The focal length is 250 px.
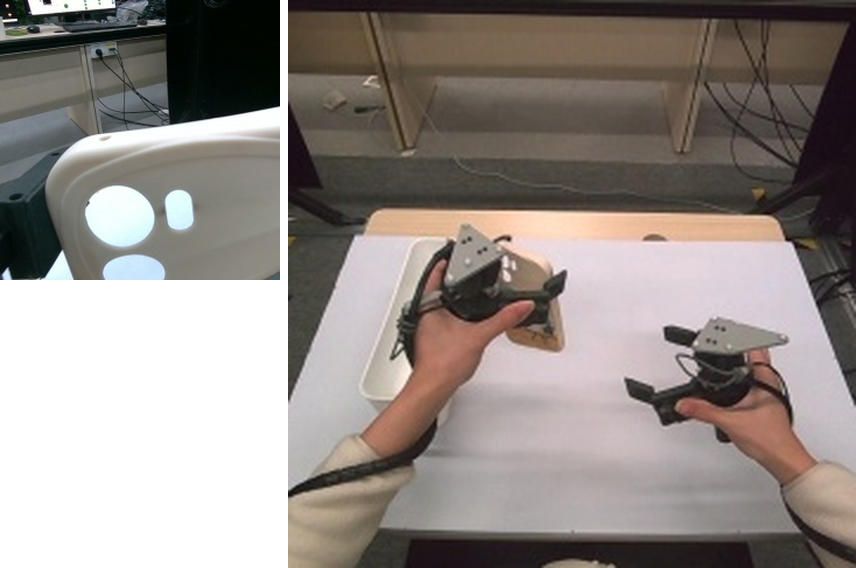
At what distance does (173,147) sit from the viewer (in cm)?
6.3

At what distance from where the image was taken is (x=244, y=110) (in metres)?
1.26

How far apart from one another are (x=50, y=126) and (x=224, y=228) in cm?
224.5

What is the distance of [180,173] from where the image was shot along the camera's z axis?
0.07 m

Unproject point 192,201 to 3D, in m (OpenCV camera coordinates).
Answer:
(0.015, 0.017, 0.069)

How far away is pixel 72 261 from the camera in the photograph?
80 mm

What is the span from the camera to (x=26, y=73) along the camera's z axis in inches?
57.89

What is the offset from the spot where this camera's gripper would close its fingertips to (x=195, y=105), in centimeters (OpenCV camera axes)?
(30.9, -21.2, 136.8)

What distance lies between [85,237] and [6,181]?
1.72 metres

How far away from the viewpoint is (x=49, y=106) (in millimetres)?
1624

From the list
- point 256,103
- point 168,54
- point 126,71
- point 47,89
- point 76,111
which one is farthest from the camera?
point 76,111

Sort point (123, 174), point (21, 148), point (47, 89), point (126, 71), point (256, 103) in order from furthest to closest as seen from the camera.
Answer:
point (21, 148) → point (126, 71) → point (47, 89) → point (256, 103) → point (123, 174)

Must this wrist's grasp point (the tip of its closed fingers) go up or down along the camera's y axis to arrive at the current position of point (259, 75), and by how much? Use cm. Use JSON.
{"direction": "up", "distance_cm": 30.8}

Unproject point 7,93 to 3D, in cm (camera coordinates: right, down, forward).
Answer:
(-71.5, -25.1, 146.8)

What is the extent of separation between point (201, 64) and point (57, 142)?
118.9 cm

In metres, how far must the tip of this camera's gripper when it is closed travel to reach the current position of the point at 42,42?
1.02

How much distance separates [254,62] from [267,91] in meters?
0.15

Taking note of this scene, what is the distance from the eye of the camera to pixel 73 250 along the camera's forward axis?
0.08 metres

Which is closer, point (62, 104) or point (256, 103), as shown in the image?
point (256, 103)

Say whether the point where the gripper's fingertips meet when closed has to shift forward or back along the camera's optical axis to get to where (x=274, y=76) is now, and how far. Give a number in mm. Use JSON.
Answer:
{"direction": "forward", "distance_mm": 938}

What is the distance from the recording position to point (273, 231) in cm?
7.3

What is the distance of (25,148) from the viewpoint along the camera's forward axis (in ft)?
6.26

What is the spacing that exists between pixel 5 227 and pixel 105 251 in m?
0.03

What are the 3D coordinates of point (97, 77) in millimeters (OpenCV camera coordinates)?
(-268, -402, 1672)

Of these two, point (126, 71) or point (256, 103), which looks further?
point (126, 71)

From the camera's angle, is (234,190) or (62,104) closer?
(234,190)
